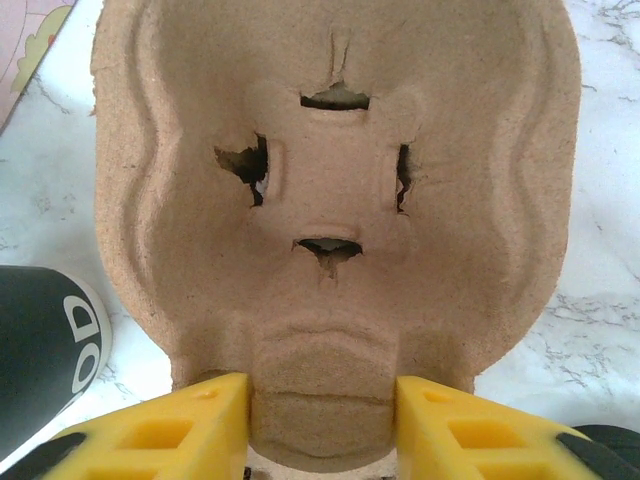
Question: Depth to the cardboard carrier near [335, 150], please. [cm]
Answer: 12.9cm.

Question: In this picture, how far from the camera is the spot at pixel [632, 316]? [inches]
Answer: 6.8in.

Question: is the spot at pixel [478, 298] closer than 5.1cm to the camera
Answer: Nope.

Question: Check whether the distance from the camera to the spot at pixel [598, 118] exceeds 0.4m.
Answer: Nope.

